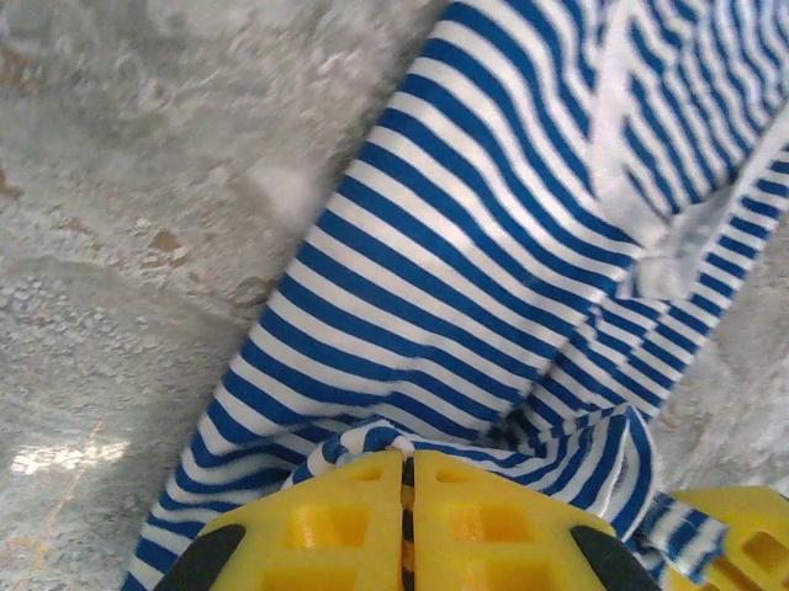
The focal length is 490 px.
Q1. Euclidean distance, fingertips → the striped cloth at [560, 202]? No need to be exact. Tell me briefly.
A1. Roughly 10 centimetres.

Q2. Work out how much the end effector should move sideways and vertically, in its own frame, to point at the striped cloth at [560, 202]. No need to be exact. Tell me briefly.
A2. You'd move 5 centimetres to the right and 3 centimetres up.

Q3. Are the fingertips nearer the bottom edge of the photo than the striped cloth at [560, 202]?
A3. Yes.

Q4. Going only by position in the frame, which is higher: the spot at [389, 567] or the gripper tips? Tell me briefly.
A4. In the frame, the gripper tips appear higher than the spot at [389, 567].

